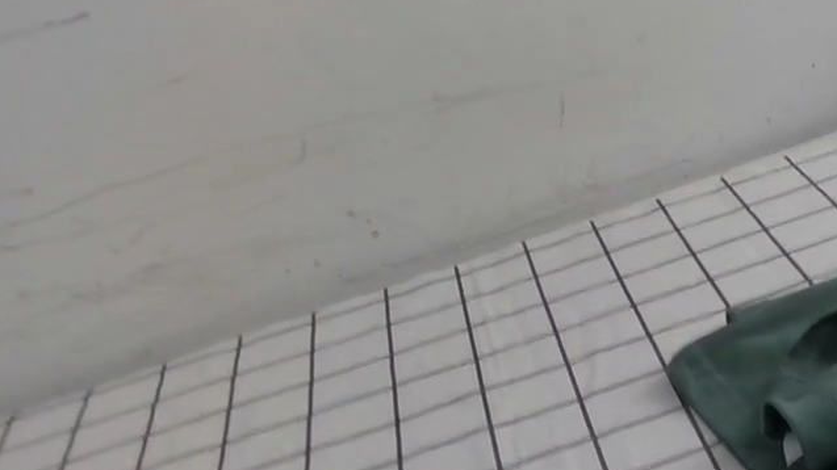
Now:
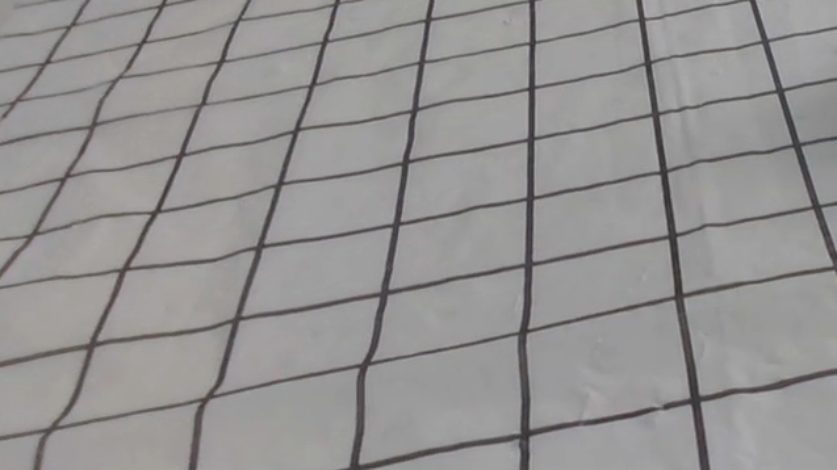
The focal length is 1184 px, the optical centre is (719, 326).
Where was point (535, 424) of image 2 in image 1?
out of view
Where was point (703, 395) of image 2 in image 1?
out of view
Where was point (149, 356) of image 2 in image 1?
out of view
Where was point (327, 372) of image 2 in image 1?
out of view
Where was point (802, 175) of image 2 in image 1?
out of view
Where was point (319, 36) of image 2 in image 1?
out of view
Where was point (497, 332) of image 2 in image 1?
out of view
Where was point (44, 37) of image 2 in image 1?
out of view
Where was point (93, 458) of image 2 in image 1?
out of view
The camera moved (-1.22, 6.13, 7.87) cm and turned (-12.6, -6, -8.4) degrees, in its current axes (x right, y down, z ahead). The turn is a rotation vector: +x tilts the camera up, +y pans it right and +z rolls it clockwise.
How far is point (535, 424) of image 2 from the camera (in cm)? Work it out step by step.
Same point in image 1: out of view, so can't triangulate
Depth ~ 32.4 cm
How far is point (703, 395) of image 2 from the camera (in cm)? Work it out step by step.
Same point in image 1: out of view, so can't triangulate
Depth ~ 32.2 cm
